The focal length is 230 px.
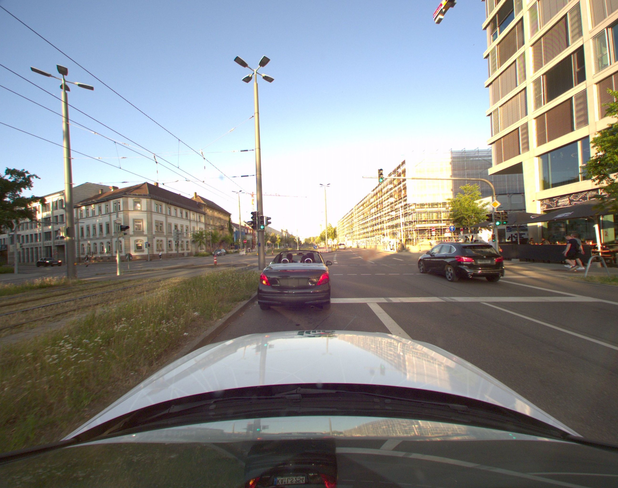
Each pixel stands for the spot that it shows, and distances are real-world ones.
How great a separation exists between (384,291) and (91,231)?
6303 cm

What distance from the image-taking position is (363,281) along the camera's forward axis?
926 centimetres

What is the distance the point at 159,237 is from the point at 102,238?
10.7m

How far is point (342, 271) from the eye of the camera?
41.6ft

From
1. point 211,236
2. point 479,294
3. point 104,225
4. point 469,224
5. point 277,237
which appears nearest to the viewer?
point 479,294

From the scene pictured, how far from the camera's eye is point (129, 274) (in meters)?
14.3

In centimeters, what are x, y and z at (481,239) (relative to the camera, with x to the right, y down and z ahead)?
(2202, -45, 3021)

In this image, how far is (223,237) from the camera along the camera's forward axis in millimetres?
74854

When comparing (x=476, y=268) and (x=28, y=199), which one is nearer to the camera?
(x=476, y=268)

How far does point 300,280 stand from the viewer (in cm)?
499

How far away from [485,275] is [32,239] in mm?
96304

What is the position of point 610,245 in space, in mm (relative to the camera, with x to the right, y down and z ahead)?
(17702, 164, 13795)

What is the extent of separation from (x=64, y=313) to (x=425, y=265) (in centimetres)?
1283

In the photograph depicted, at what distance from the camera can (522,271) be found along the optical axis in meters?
11.6

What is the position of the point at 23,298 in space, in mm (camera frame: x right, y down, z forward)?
(-9942, 1888, 7923)

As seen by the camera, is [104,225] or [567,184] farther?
[104,225]

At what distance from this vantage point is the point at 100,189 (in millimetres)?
58769

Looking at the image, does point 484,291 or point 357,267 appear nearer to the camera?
point 484,291

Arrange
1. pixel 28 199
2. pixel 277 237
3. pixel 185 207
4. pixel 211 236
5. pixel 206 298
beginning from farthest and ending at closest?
pixel 277 237 → pixel 211 236 → pixel 185 207 → pixel 28 199 → pixel 206 298

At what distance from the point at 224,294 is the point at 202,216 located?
68.0 meters

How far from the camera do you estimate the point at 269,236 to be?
57.9 meters

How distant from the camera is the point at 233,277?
28.3 feet

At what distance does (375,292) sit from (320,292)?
2.68m
